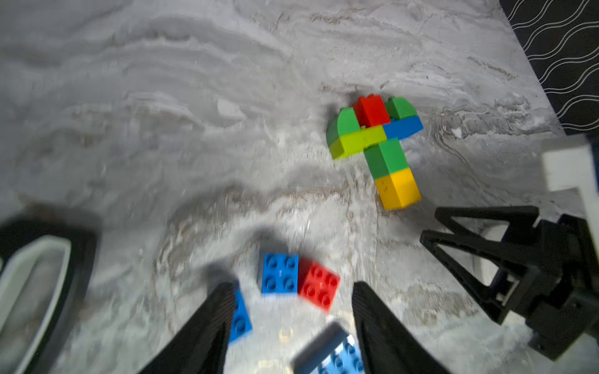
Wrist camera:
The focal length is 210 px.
the joined red-and-blue block at pixel column 279, row 270 sideways distance from gripper ... 13mm left
axial distance tip to the joined red-and-blue block at pixel column 279, row 270 ... 68mm
